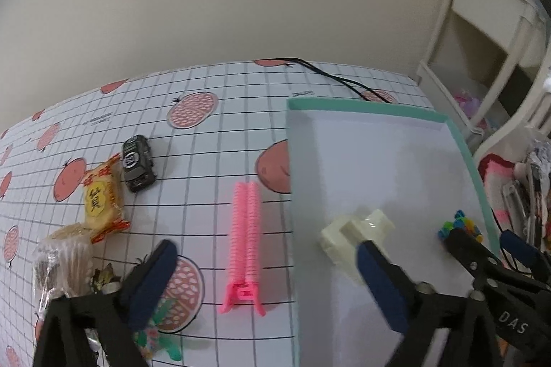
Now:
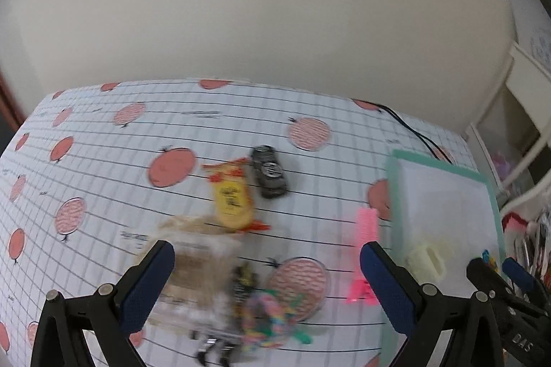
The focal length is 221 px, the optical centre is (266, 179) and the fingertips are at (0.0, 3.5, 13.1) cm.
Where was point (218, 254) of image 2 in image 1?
[66, 256]
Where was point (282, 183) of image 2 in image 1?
[141, 172]
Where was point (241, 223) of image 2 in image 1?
[103, 224]
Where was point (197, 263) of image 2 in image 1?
[54, 268]
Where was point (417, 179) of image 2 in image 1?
[335, 131]
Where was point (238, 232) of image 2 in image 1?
[106, 233]
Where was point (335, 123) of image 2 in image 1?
[225, 90]
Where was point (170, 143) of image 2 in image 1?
[70, 156]
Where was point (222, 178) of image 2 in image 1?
[92, 180]
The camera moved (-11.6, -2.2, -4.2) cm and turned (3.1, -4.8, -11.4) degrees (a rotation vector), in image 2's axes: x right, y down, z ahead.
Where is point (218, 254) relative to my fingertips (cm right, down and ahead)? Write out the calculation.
In image 1: (66, 256)
Lens distortion: too large to triangulate
Depth by eye ≈ 17.2 cm
Right of the camera ≈ -4.0 cm
Down from the camera ≈ 6.2 cm
Offset = (right, down, depth) - fingertips = (-4.0, 6.2, 17.2) - (0.0, 3.5, 13.1) = (-4.0, 2.7, 4.1) cm
Would the fingertips close on that exact spot? no
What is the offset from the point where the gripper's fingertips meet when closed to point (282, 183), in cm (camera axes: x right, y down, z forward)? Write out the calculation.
In image 1: (141, 172)
Lens distortion: too large to triangulate
Depth by eye ≈ 23.2 cm
Right of the camera = (x - centre x) × depth / focal length = (282 - 266) × 23.2 / 221 = 1.7 cm
Down from the camera = (y - centre y) × depth / focal length = (183 - 179) × 23.2 / 221 = 0.4 cm
Offset = (right, down, depth) - fingertips = (1.7, 0.4, 23.2) - (0.0, 3.5, 13.1) = (1.7, -3.1, 10.1) cm
Would the fingertips close on that exact spot? no
